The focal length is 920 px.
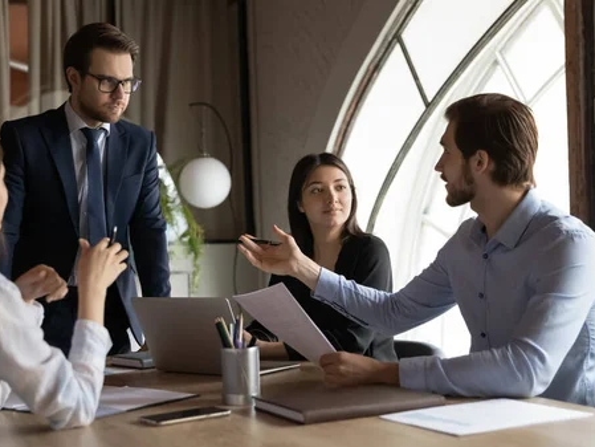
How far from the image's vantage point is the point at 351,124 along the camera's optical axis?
426 centimetres

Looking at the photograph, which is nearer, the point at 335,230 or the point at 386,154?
the point at 335,230

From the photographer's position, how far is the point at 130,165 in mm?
2892

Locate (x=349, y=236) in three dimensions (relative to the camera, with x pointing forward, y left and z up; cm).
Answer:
(294, -16, -4)

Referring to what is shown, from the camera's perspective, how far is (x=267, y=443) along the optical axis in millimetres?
1395

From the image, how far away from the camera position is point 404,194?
461 cm

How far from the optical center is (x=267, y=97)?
499 cm

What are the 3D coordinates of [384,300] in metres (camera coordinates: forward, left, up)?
(2.32, -0.22, -0.19)

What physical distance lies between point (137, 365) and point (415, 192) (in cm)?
255

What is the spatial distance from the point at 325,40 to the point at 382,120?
1.54ft

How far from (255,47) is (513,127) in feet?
10.8

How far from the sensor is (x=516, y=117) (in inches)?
78.5

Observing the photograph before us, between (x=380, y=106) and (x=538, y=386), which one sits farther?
(x=380, y=106)

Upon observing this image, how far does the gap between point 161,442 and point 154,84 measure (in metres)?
3.94

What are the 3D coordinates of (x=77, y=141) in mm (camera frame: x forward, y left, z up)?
(2877, 690, 258)

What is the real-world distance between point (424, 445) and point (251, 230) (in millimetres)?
3906

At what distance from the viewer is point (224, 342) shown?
1788 mm

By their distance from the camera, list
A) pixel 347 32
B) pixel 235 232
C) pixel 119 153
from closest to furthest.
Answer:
1. pixel 119 153
2. pixel 347 32
3. pixel 235 232

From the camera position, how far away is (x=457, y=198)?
209cm

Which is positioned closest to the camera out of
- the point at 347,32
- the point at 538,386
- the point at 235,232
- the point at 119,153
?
the point at 538,386

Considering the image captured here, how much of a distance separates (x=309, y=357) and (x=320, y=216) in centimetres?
99

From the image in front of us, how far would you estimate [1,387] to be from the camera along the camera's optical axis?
1743 millimetres
